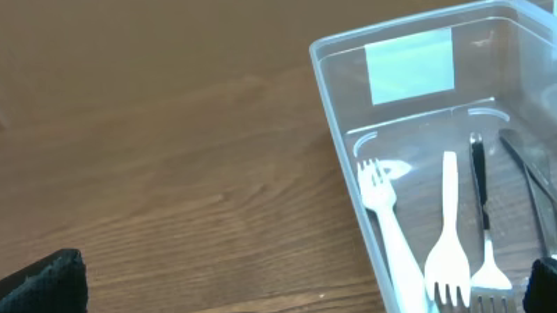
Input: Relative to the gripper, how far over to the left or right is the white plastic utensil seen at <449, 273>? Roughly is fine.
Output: Right by 9 centimetres
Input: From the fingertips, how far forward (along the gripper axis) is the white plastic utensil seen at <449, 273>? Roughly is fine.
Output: 14 centimetres
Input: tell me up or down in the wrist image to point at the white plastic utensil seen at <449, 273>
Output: Down
